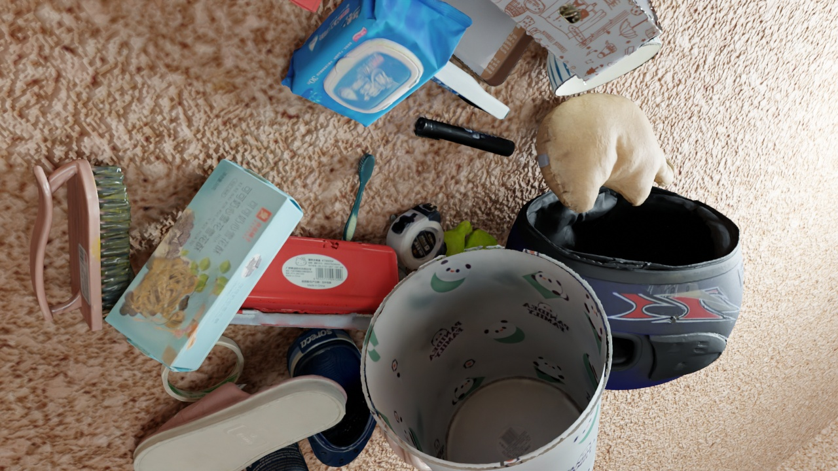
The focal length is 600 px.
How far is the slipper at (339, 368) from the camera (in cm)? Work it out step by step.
Edges: (312, 328), (351, 461)
True size across the line of sight: about 17.0 cm
Size in pixels = sqrt((351 - 312)^2 + (461 - 328)^2) = 139 px
Depth = focal length * true size / size in pixels = 600 * 17.0 / 139 = 73.4 cm
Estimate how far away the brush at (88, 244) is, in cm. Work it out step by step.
Edges: (89, 162), (89, 327)
True size across the line of sight: about 13.6 cm
Size in pixels = 327 - 162 = 165 px
Depth = focal length * true size / size in pixels = 600 * 13.6 / 165 = 49.5 cm
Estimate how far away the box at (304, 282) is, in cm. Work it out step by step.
Edges: (230, 322), (394, 252)
True size across the line of sight: about 18.8 cm
Size in pixels = sqrt((394 - 230)^2 + (322 - 252)^2) = 178 px
Depth = focal length * true size / size in pixels = 600 * 18.8 / 178 = 63.4 cm
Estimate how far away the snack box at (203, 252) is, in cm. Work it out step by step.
Edges: (263, 178), (143, 353)
True size across the line of sight: about 18.6 cm
Size in pixels = sqrt((263 - 143)^2 + (353 - 178)^2) = 212 px
Depth = focal length * true size / size in pixels = 600 * 18.6 / 212 = 52.6 cm
